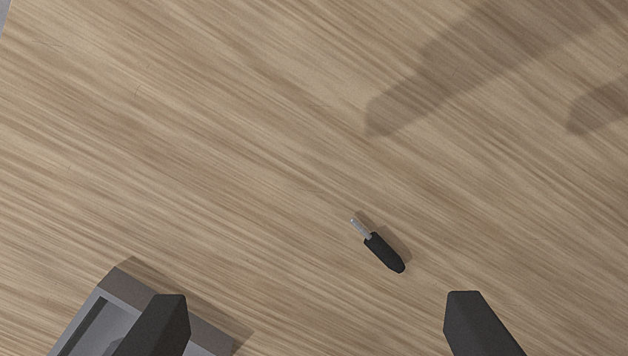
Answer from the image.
Find the depth of the plug near x=380, y=248. Tell me briefly.
The depth of the plug near x=380, y=248 is 21.9 cm.

Depth to pixel x=102, y=182, please. Use a full sentence.
From the viewpoint of this photo, pixel x=102, y=182 is 21.6 cm away.

Give the depth of pixel x=47, y=21 relative to the camera. Tell me briefly.
Pixel x=47, y=21 is at a depth of 18.7 cm.

How far do you reckon the plug near x=380, y=248 is from pixel x=47, y=21? Use a full sentence.
The straight-line distance between the plug near x=380, y=248 and pixel x=47, y=21 is 22.0 cm.

From the camera, how far is pixel x=186, y=257? Tell me briefly.
The picture puts pixel x=186, y=257 at a depth of 23.4 cm.

Quick check: how far is pixel x=360, y=153 from pixel x=49, y=142? Use a full sentence.
The segment joining pixel x=360, y=153 and pixel x=49, y=142 has a length of 18.0 cm.

how far is it pixel x=349, y=72 to pixel x=536, y=103
Use a full sentence.
Measured point to point, pixel x=349, y=72 and pixel x=536, y=103 are 10.6 cm apart.

